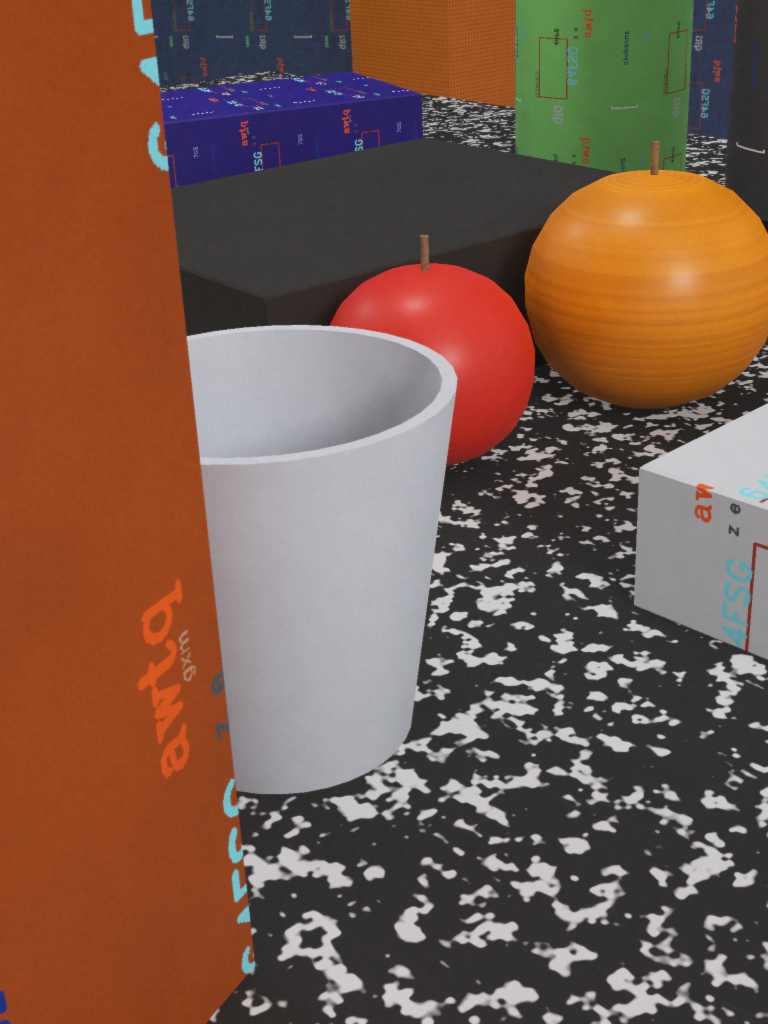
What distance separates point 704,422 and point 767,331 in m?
0.035

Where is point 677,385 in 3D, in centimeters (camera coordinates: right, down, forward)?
(9.2, -4.0, 43.8)

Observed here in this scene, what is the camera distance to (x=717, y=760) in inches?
11.37

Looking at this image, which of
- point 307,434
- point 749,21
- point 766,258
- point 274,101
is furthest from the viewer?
point 274,101

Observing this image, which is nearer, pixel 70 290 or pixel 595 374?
pixel 70 290

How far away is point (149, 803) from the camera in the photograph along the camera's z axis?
203 millimetres

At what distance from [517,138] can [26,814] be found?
614mm

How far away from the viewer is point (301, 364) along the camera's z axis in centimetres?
30.9

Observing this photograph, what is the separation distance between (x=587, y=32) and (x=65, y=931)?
58.2 cm

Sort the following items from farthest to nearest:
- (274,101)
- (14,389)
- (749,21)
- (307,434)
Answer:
(274,101) → (749,21) → (307,434) → (14,389)

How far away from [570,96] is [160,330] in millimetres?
550

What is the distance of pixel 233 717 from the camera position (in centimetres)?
27.5

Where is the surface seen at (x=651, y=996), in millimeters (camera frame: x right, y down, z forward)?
(44, 80, 231)

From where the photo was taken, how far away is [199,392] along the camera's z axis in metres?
0.307

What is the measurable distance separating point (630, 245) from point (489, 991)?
0.255m

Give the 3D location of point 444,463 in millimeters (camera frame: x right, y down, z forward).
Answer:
(12, -10, 274)

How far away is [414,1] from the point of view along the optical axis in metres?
3.186

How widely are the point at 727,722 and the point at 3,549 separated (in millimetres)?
185

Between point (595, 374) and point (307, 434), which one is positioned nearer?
point (307, 434)

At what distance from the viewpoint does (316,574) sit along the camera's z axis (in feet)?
0.839

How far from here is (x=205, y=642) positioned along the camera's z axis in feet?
0.685

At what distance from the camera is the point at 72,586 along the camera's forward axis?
0.179 meters
